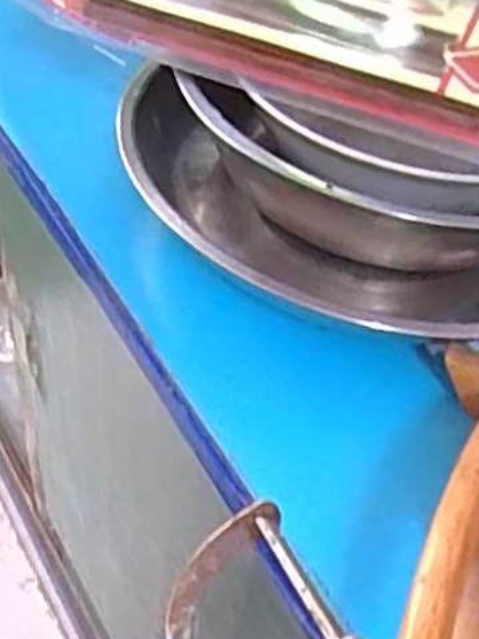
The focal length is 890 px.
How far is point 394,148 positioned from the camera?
34.5 centimetres

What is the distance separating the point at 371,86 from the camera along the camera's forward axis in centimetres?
35.2

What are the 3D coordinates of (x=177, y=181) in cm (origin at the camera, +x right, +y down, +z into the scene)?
(-3.0, -6.5, 41.7)

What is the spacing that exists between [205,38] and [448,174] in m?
0.116

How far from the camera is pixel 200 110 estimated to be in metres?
0.357

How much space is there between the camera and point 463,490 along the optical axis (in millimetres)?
277

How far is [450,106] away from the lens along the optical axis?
13.67 inches

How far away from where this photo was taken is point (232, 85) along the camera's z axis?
364 millimetres

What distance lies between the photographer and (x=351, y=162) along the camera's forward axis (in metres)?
0.344

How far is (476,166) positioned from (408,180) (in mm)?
26

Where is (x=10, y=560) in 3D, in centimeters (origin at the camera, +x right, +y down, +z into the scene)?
(-26.0, 27.3, 98.7)

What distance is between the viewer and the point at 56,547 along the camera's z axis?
2.820 ft

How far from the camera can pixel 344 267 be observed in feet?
1.260

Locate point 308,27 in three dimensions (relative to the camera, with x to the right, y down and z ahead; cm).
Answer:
(2.9, -12.2, 37.5)
